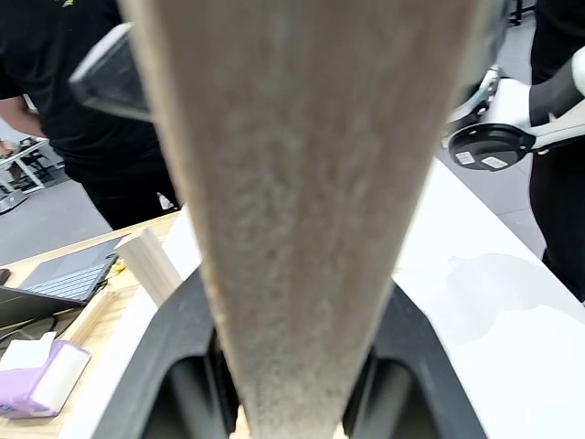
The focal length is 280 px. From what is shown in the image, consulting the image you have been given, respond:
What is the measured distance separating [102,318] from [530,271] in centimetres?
75.5

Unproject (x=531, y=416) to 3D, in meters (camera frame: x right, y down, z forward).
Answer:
(0.226, 0.178, 0.258)

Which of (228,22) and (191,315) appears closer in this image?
(228,22)

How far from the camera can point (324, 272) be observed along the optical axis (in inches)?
1.88

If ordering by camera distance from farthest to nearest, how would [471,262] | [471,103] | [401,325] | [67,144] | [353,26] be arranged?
[67,144], [471,262], [471,103], [401,325], [353,26]

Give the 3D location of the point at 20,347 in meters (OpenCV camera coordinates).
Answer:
(-0.479, 0.214, 0.483)

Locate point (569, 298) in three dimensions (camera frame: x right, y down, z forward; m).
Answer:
(0.332, 0.085, 0.327)

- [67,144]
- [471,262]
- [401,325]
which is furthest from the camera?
[67,144]

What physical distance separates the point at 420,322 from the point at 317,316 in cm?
2.7

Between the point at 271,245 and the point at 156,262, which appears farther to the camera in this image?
the point at 156,262

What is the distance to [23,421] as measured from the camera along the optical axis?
1.474ft

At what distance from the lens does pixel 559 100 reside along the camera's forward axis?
0.759 feet

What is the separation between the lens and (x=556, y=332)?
30.4 centimetres

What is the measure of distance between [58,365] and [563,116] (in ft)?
2.366

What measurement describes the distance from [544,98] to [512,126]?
31 mm

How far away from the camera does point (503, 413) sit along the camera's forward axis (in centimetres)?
26.7

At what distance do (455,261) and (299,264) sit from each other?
45.1cm

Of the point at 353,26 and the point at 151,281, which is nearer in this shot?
the point at 353,26

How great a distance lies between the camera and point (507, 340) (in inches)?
12.40

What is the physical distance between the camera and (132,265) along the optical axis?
282 mm

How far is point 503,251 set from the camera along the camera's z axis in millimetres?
407

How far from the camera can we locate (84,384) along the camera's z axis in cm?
46.7

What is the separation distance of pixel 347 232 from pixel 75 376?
0.602m
